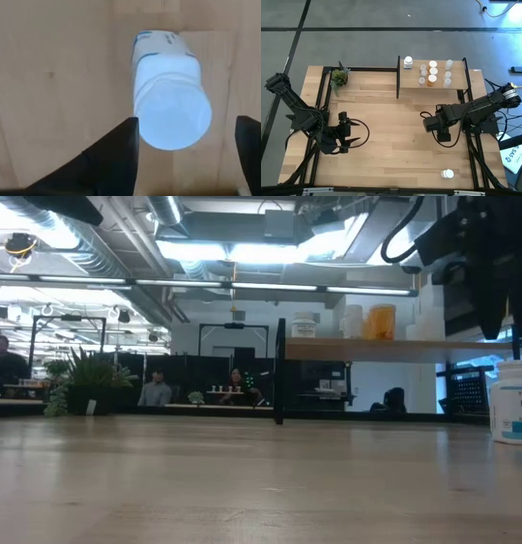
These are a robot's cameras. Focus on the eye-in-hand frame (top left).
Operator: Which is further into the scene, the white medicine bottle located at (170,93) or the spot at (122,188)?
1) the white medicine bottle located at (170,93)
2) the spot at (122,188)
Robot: 1
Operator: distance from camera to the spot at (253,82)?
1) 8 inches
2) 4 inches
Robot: 1
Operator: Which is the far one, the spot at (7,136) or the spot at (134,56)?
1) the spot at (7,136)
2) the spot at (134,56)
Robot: 1
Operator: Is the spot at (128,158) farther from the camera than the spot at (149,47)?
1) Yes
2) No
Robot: 2
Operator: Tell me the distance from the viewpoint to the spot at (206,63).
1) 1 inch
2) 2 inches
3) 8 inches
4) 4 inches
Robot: 3
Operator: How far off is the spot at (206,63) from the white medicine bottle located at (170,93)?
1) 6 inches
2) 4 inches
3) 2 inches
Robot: 2
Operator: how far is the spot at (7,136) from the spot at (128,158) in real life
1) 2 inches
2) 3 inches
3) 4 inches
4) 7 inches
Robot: 4
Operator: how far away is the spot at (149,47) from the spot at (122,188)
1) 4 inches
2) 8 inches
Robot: 1
